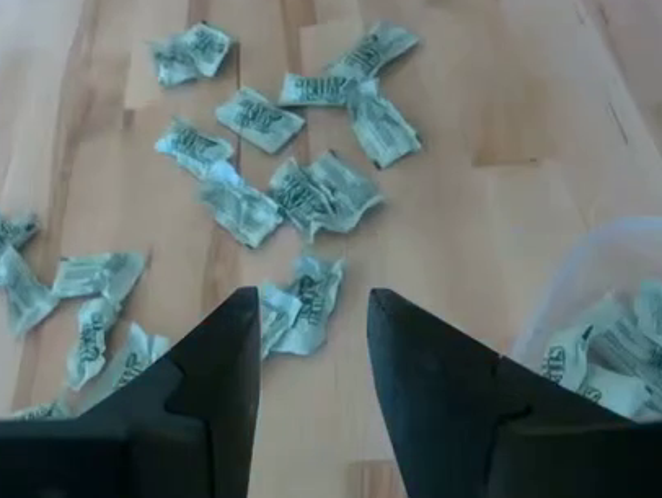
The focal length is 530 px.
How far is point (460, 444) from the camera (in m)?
0.07
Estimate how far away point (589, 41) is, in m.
0.31
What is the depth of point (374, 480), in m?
0.23
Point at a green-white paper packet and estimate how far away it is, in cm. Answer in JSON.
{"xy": [268, 124], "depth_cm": 33.2}
